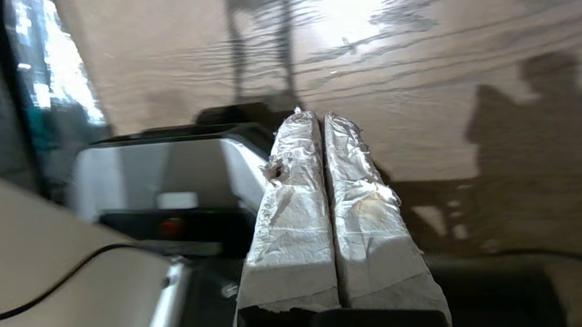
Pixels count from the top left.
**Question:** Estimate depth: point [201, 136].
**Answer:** ~46.9 cm

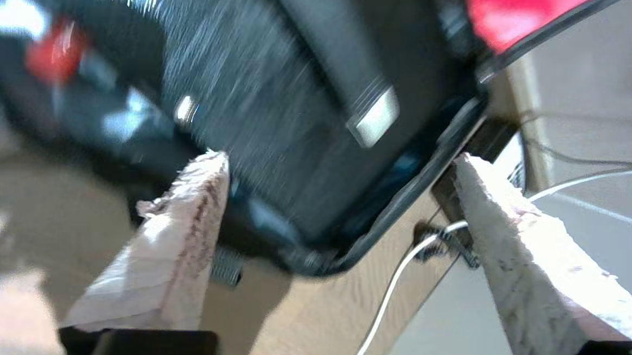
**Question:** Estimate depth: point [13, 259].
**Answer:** ~25.7 cm

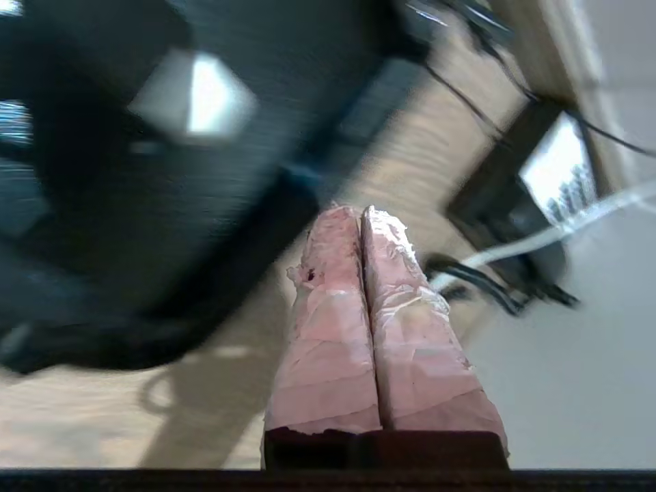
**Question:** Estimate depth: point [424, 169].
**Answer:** ~45.0 cm

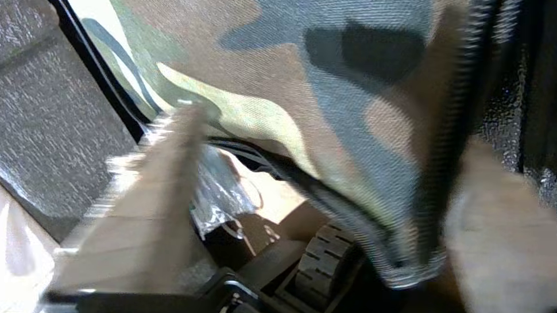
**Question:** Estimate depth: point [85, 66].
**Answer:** ~63.5 cm

